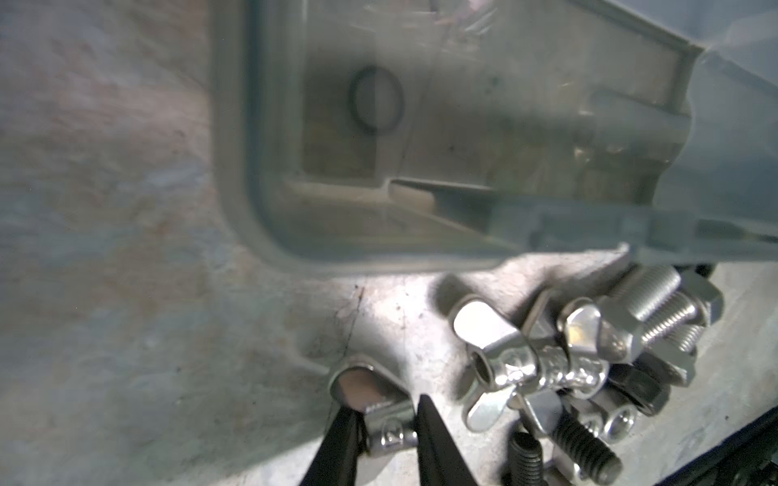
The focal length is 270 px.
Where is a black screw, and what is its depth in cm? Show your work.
Pixel: (582, 446)
Edges: (574, 462), (598, 438)
Span in the image = sqrt((598 - 574)**2 + (462 - 438)**2) = 34 px
True span ~ 1.3 cm
Depth = focal length * true span / span in the image = 270 * 1.3 / 34 = 10.3 cm
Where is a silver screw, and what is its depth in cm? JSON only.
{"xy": [646, 287], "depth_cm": 11.7}
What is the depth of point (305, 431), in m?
0.093
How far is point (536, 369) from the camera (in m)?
0.100
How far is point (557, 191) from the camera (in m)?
0.101
